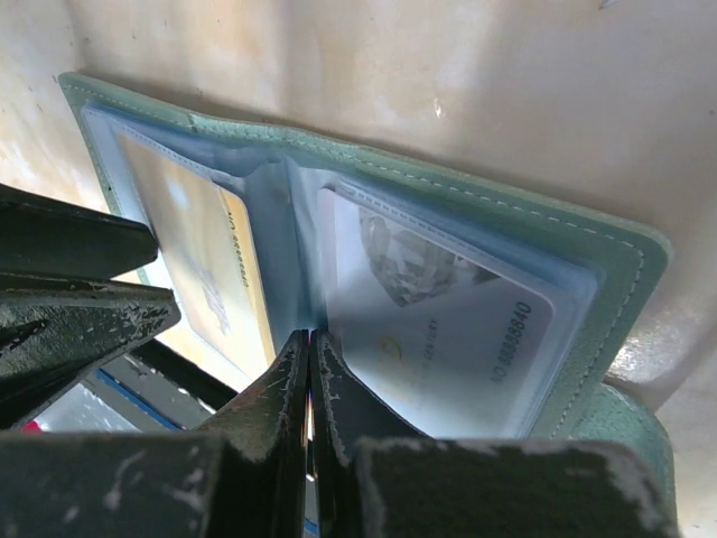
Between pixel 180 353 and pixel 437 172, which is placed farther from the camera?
pixel 180 353

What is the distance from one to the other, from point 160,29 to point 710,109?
111 millimetres

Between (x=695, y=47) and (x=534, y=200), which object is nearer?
(x=695, y=47)

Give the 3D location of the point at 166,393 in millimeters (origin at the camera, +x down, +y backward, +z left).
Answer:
(77, -288, 118)

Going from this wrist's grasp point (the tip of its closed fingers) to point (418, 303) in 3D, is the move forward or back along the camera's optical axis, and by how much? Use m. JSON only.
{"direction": "back", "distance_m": 0.040}

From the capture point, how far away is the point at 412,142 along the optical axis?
97mm

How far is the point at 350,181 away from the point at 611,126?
47 millimetres

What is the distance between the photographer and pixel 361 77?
0.094 meters

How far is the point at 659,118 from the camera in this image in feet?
0.241

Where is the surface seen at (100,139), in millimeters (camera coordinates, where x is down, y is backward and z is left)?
(-38, -138, 76)

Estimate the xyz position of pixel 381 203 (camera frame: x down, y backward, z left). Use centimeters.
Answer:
(-1.3, -9.8, -0.4)

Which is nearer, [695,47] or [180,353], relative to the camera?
[695,47]

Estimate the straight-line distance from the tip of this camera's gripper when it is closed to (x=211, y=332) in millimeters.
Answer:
51

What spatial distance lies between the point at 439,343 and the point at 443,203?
0.034 meters

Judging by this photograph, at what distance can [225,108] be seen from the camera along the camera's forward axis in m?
0.117

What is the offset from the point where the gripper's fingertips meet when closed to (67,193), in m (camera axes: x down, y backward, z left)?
(-0.053, -0.046, 0.107)

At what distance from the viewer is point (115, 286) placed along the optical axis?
0.124 m

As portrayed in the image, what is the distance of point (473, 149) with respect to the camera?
0.299ft

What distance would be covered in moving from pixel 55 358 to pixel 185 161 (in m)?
0.063

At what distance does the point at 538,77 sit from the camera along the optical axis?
7.8 cm

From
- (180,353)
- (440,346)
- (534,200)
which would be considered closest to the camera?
(534,200)

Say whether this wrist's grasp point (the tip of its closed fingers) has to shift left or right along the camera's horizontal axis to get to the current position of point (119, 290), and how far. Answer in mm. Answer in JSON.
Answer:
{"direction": "left", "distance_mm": 49}

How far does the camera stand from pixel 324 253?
0.383 ft

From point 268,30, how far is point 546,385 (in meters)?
0.092

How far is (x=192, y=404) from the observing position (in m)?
0.271

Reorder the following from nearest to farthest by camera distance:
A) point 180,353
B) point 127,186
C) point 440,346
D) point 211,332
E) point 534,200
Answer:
point 534,200 < point 440,346 < point 127,186 < point 211,332 < point 180,353

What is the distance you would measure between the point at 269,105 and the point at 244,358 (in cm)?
9.8
